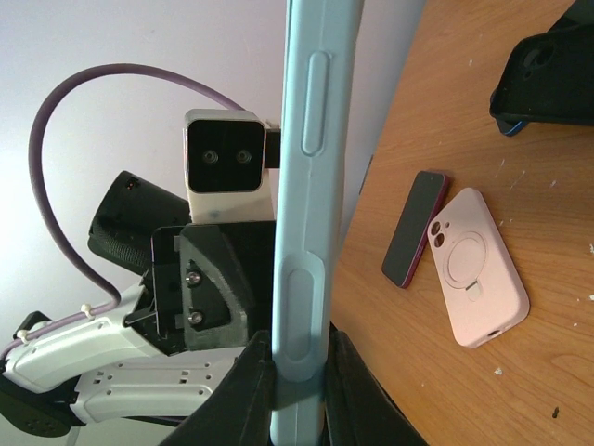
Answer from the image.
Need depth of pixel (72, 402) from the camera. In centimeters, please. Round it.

41 cm

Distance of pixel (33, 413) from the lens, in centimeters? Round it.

40 cm

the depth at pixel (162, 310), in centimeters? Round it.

21 cm

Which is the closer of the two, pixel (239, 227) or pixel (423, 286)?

pixel (239, 227)

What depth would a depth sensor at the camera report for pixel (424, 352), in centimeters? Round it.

37 cm

